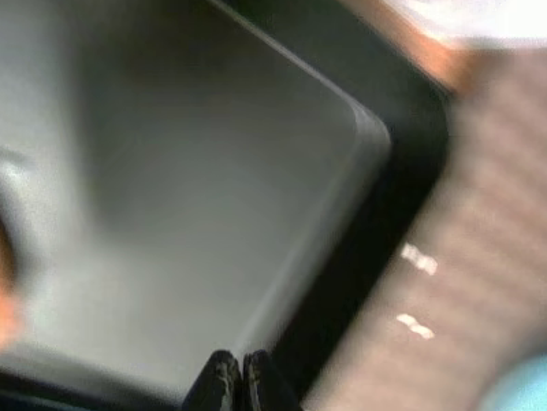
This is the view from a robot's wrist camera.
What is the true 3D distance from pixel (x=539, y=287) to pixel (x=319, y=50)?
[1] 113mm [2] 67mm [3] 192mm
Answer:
[3] 192mm
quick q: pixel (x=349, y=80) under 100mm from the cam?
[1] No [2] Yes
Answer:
[1] No
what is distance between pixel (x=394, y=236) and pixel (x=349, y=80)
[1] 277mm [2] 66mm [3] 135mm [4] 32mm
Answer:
[2] 66mm
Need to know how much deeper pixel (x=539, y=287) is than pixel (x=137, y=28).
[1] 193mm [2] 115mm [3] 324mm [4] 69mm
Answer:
[2] 115mm
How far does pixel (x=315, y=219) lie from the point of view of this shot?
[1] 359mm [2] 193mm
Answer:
[2] 193mm
